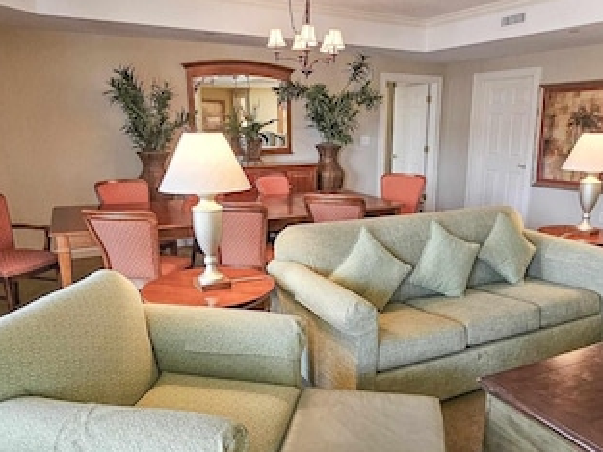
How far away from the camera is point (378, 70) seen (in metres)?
6.43

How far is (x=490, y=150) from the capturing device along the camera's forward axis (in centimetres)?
636

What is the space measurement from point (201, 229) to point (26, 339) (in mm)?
1071

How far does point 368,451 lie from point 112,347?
0.88m

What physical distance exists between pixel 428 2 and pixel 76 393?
468 cm

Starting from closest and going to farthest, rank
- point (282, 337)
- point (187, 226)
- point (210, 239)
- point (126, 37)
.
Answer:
point (282, 337)
point (210, 239)
point (187, 226)
point (126, 37)

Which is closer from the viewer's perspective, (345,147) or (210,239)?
(210,239)

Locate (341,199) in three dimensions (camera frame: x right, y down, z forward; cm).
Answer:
(31, -20, 369)

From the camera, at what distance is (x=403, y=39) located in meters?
5.70

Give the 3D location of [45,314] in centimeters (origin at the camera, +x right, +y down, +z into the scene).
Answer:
(-76, 26, 156)

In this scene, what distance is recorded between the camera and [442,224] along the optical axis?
115 inches

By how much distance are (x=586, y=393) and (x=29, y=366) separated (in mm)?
1773

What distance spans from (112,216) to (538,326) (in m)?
2.40

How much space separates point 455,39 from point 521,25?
2.68ft

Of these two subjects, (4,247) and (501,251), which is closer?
(501,251)

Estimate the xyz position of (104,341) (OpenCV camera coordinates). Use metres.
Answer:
(-0.62, 0.37, 1.67)

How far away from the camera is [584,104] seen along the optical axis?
5199mm

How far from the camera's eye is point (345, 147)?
20.9 ft

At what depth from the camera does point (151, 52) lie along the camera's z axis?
529 centimetres

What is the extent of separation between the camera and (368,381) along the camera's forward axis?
7.29 ft

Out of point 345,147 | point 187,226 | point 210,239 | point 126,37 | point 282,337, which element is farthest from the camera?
point 345,147

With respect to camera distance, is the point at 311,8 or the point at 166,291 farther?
the point at 311,8

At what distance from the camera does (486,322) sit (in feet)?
8.06
